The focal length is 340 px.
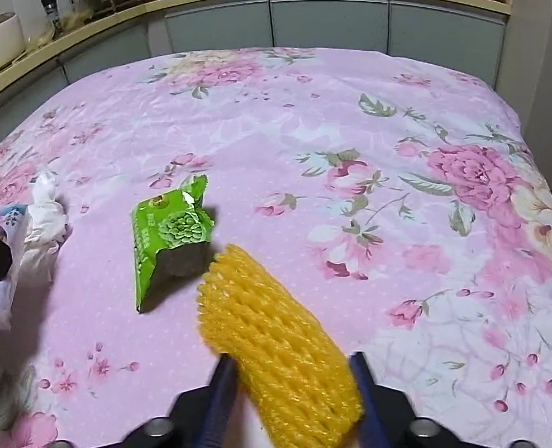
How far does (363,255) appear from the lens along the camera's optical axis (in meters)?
0.159

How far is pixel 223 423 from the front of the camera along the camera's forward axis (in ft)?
0.293

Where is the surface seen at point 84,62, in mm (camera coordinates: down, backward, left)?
(-467, -770, 525)

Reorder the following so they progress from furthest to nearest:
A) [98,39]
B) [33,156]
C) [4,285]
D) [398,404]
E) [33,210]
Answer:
[98,39], [33,156], [33,210], [4,285], [398,404]

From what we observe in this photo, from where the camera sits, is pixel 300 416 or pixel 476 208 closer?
pixel 300 416

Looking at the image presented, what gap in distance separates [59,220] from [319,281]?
0.174 metres

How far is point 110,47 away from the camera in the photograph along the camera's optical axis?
2.837ft

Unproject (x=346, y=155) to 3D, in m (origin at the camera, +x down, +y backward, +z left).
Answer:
(-0.046, -0.220, -0.046)

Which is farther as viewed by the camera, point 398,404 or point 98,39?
point 98,39

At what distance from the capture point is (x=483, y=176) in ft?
0.636

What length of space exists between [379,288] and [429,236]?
42mm

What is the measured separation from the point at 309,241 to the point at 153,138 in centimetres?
18.3

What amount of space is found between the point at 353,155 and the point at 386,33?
94.0 centimetres

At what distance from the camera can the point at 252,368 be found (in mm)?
107

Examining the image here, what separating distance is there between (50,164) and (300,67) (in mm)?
282

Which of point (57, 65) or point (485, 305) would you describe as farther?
point (57, 65)

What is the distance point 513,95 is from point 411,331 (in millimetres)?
1050

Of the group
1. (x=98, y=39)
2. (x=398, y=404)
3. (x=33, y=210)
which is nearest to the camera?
(x=398, y=404)

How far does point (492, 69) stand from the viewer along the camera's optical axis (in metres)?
0.885

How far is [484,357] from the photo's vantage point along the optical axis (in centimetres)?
10.9

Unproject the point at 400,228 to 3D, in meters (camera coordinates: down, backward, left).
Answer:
(0.001, -0.166, -0.063)

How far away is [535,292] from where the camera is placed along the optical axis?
0.125 m

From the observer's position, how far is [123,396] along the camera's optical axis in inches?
4.69
